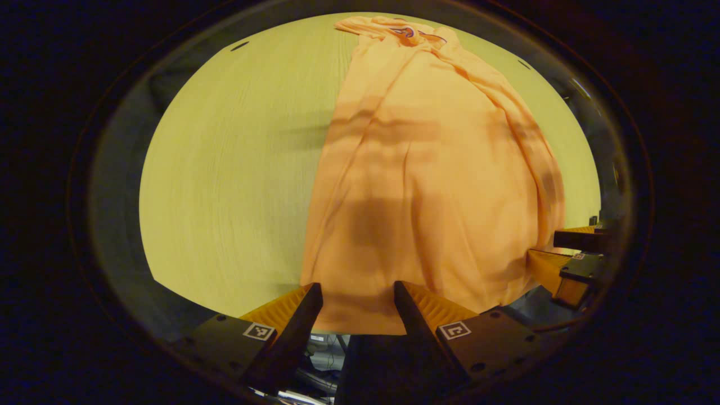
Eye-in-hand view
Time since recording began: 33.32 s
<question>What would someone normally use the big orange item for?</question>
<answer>It looks like a shirt, which is normally worn on the upper body.</answer>
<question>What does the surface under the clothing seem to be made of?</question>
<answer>It seems to be made of wood or a wood-look laminate, with a fine grain.</answer>
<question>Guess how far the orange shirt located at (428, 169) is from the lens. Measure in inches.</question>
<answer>6.0</answer>
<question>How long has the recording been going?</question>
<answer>33.32 seconds</answer>
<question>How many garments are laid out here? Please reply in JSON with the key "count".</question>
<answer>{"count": 1}</answer>
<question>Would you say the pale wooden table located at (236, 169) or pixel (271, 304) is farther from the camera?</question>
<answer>pale wooden table located at (236, 169)</answer>
